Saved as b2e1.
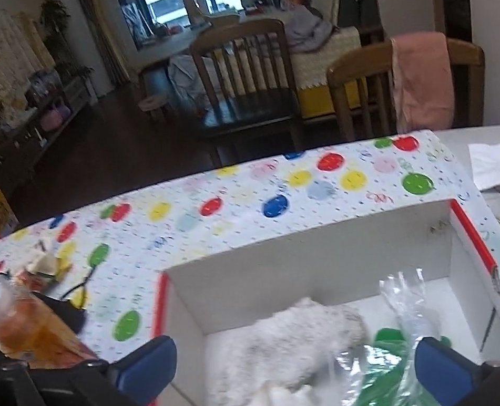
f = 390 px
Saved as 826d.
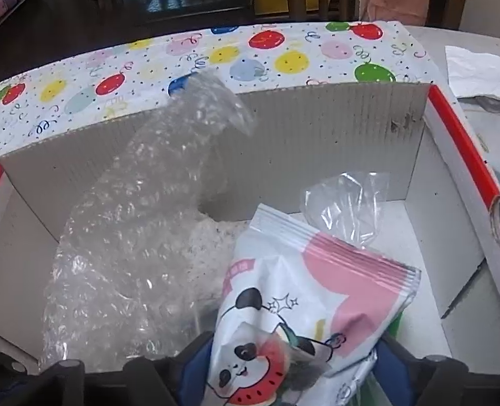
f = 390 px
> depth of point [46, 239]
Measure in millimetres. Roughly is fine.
272mm
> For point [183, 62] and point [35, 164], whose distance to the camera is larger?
point [183, 62]
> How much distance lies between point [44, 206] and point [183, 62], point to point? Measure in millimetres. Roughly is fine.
269mm
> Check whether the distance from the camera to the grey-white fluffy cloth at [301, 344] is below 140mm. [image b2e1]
no
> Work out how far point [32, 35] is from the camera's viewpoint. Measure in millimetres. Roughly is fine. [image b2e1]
3593mm
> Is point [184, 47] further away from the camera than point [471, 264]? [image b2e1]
yes
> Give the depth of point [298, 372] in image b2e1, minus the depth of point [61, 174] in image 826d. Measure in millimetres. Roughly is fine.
78mm
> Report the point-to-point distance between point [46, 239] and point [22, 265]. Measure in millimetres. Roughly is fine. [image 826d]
42mm
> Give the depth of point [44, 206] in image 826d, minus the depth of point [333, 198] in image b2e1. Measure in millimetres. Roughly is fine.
-283mm
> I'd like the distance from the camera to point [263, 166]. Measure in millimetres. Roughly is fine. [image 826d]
250mm
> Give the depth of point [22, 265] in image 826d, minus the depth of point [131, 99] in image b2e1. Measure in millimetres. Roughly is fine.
-3834mm
